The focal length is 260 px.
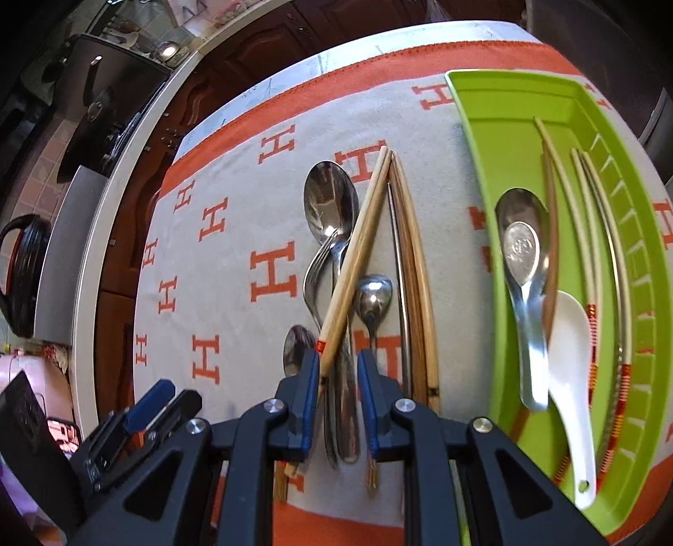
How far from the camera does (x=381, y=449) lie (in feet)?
0.219

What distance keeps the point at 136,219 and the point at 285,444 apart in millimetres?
552

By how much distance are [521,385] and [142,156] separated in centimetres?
68.2

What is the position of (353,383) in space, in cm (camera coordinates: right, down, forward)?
(1.0, 5.9, 15.4)

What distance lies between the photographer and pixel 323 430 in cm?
15.4

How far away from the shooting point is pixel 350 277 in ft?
0.514

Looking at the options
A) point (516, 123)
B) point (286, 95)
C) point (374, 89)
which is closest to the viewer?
point (516, 123)

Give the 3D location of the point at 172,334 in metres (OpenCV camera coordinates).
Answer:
(-0.192, 0.052, 0.252)

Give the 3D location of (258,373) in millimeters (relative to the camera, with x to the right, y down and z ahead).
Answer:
(-62, 66, 187)

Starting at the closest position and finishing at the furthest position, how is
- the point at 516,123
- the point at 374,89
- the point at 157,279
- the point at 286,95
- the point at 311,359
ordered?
the point at 311,359, the point at 516,123, the point at 374,89, the point at 286,95, the point at 157,279

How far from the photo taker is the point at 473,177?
14.7 centimetres

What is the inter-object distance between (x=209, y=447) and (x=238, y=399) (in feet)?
0.468

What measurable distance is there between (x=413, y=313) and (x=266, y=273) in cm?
12.1

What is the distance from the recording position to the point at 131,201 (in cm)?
37.9

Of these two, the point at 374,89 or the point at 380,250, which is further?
the point at 374,89

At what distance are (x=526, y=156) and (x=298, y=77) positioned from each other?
1.067ft

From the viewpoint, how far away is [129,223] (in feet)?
1.247

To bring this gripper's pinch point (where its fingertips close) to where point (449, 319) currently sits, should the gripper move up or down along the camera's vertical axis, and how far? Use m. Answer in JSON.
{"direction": "up", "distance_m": 0.019}

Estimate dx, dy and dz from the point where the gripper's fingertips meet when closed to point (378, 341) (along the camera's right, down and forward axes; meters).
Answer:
(0.024, -0.005, 0.025)

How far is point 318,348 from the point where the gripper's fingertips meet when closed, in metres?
0.027

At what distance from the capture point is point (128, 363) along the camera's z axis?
13.89 inches

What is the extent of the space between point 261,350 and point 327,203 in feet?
0.394

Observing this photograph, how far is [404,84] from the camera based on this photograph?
0.188 m

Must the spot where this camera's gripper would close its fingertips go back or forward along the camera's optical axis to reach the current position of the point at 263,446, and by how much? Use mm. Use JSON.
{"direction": "back", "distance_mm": 69}

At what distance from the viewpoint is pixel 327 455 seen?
150 millimetres

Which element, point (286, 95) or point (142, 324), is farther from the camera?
point (142, 324)
